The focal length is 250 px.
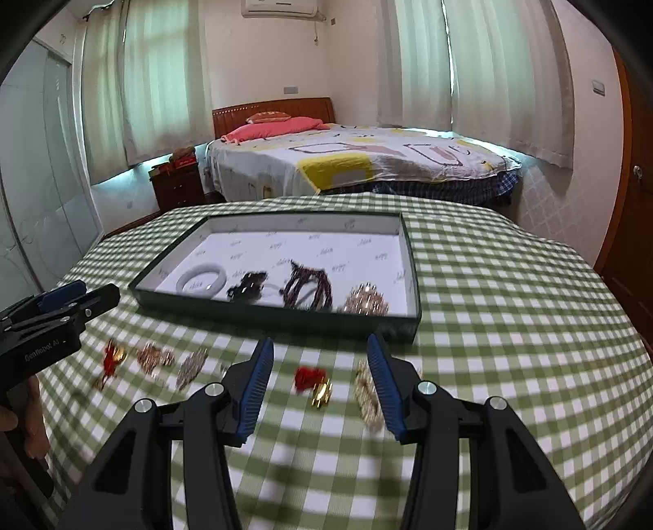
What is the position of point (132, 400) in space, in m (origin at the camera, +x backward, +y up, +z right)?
(-0.163, -0.111, -0.172)

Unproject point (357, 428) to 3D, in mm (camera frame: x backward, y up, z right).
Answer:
(-149, -102, 27)

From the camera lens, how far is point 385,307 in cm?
23.2

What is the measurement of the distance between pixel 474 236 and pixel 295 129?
2.056 metres

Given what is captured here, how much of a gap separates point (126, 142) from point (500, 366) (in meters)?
2.701

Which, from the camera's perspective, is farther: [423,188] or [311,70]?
[311,70]

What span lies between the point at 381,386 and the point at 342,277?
20.1 centimetres

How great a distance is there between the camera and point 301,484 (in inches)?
4.65

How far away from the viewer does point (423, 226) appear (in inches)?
14.73

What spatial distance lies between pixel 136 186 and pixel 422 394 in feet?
9.093

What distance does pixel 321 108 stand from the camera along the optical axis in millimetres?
2412

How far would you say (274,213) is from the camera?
0.385 m

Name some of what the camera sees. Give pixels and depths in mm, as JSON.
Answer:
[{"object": "red knot", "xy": [314, 383], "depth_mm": 177}]

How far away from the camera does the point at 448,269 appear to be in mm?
286

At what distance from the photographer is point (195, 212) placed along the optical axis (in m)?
0.530

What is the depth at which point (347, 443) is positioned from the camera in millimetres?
141

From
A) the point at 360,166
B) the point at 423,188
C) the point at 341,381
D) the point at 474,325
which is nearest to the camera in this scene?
the point at 341,381

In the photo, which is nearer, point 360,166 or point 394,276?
point 394,276
